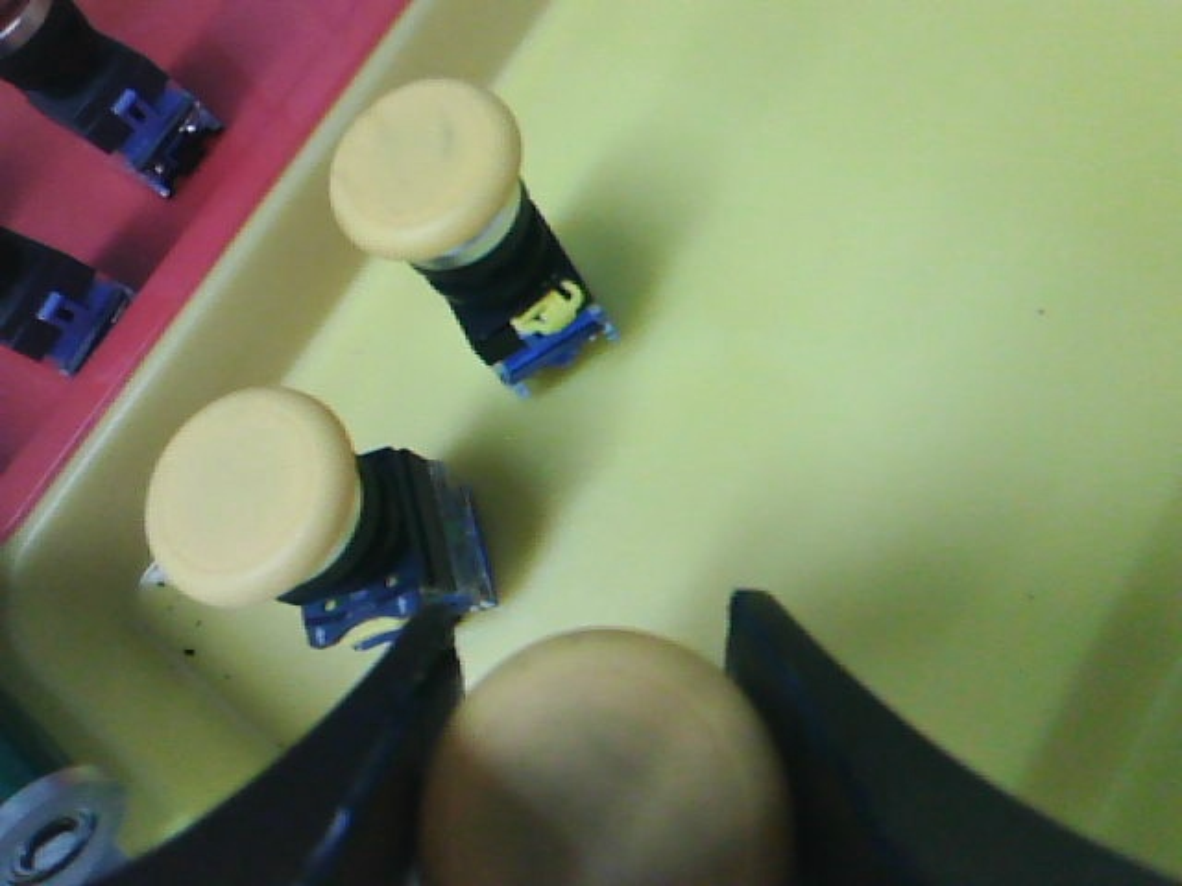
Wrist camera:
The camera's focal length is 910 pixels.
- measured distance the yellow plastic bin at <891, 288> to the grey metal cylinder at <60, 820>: 20.2 centimeters
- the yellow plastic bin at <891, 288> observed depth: 21.5 centimeters
